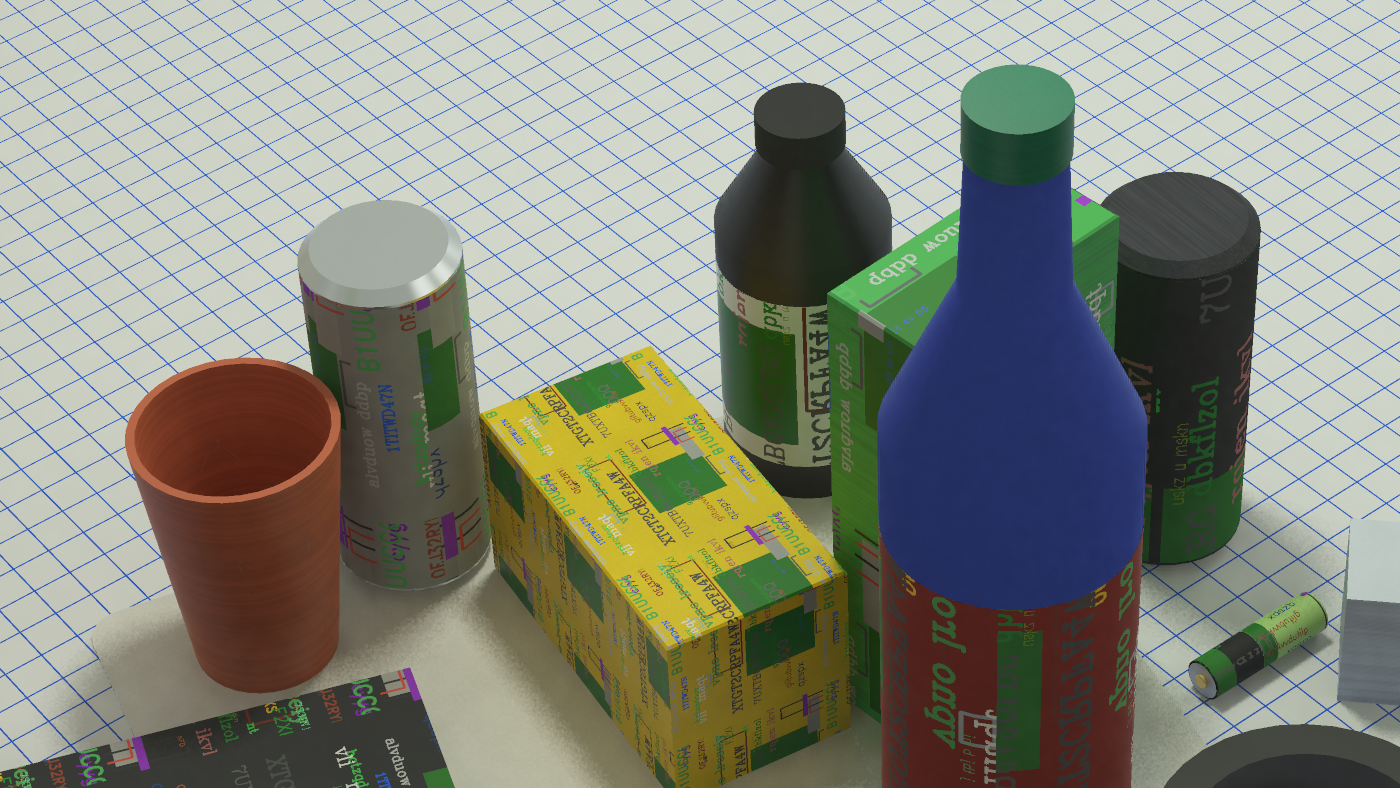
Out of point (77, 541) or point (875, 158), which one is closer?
point (77, 541)

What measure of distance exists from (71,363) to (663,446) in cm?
26.7

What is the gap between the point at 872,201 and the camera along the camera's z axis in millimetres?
1295

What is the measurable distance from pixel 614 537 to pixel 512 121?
0.322 m

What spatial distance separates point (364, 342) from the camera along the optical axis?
4.092ft

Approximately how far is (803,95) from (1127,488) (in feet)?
0.810

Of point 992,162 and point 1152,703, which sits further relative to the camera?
point 1152,703

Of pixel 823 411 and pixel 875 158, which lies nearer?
pixel 823 411

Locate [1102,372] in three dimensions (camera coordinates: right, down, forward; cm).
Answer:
(11.1, -0.6, 107.4)

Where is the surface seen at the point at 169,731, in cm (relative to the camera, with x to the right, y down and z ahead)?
(-17.1, 10.9, 126.1)

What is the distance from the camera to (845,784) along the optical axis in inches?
49.32

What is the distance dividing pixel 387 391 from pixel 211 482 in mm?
75

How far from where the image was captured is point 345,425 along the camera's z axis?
127.7 cm

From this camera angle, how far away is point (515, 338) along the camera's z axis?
1.423 meters

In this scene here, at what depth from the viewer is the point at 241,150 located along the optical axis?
151.3 centimetres

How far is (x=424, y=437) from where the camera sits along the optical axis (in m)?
1.277

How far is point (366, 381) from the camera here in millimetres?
1258

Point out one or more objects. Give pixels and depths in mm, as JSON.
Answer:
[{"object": "battery", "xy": [1258, 645], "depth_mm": 1274}]
